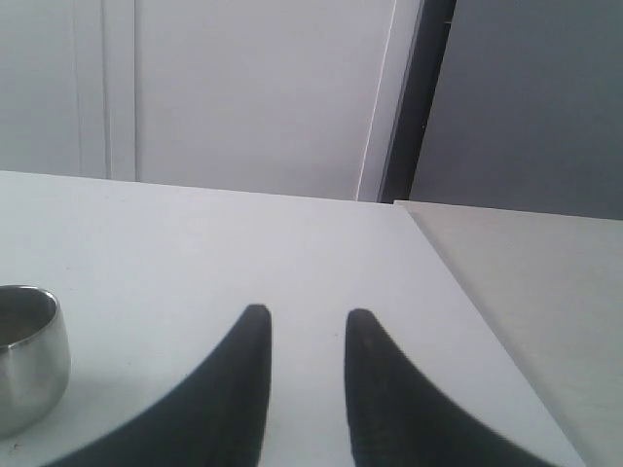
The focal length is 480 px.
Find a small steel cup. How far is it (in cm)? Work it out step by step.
Position in the image: (35, 362)
Endpoints: (35, 287), (35, 421)
Size in pixels = 421 - 287 = 134 px
Physical size ~ 9.1 cm
Distance from the camera = focal length * physical size / size in pixels = 480 * 9.1 / 134 = 32.6 cm
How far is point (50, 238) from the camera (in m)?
0.568
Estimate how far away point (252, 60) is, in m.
0.855
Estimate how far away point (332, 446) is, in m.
0.352
